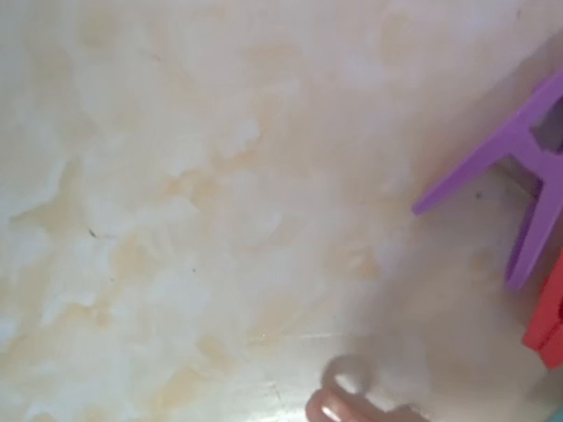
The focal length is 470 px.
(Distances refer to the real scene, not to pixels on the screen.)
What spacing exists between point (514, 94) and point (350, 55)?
39 millimetres

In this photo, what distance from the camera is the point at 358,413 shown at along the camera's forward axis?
121mm

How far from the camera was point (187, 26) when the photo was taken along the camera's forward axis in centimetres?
12.7

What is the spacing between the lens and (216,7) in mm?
124

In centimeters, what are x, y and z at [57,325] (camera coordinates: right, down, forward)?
(-6.2, 3.1, 15.4)

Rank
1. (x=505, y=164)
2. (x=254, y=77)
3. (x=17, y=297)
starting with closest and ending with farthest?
(x=505, y=164), (x=254, y=77), (x=17, y=297)

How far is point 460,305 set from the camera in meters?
0.109

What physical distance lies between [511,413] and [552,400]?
1.1 cm

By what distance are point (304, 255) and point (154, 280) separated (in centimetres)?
4.4

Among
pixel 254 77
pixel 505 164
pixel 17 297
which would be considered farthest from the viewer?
pixel 17 297

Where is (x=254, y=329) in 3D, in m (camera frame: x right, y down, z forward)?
(-0.006, 0.030, 0.130)

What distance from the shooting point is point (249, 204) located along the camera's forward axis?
12.7 cm

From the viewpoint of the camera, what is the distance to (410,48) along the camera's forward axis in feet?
0.351

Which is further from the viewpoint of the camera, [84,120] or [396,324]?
[84,120]

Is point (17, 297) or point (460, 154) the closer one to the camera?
point (460, 154)

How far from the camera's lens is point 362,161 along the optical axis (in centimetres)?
11.4

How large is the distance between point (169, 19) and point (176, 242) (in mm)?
53

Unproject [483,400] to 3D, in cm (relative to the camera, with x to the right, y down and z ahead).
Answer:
(5.0, 4.4, 10.9)

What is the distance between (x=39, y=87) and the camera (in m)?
0.146

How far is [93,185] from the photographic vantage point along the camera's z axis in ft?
0.471

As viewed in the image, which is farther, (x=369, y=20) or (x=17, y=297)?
(x=17, y=297)

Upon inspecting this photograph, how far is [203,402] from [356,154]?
0.078 metres
